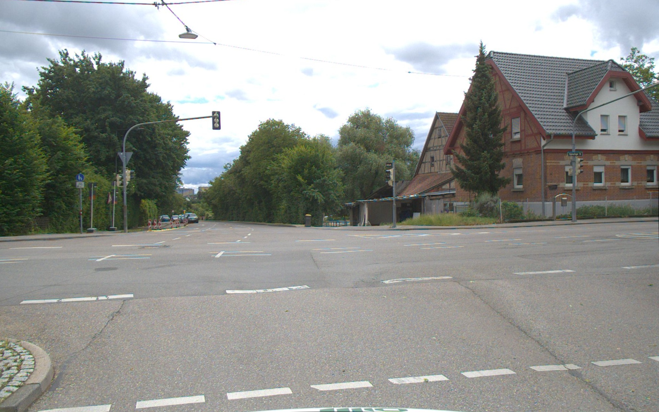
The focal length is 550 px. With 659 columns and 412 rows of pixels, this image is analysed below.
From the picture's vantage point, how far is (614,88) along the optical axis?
34.3 metres

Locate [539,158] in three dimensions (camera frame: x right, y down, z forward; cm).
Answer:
(1227, -252, 3324)

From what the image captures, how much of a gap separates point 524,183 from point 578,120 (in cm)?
469

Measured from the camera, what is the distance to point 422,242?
18.1 m

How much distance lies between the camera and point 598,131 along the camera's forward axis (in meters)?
33.7

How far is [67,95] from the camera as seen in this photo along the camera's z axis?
4534 centimetres

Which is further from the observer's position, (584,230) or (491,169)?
(491,169)

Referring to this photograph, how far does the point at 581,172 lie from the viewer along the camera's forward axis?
33.4 m

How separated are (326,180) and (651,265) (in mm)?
36017

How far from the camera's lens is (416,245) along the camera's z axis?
56.0 feet

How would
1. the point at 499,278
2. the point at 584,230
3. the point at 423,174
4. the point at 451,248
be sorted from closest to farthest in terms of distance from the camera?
the point at 499,278 < the point at 451,248 < the point at 584,230 < the point at 423,174

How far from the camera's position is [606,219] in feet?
94.0

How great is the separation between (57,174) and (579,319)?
1273 inches

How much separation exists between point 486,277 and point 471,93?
98.8 ft

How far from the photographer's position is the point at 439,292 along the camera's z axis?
9038 mm

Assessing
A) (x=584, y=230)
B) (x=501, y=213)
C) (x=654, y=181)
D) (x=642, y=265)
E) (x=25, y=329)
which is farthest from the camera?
(x=654, y=181)

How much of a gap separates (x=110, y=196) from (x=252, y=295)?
3616 cm

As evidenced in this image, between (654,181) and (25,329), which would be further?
(654,181)

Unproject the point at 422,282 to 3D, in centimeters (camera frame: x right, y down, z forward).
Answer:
(162, 141, 1028)

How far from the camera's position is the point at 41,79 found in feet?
155

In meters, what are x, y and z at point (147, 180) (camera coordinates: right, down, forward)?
(-16.89, -1.90, 49.85)

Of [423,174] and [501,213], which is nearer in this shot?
[501,213]

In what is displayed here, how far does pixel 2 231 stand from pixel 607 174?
33471 millimetres
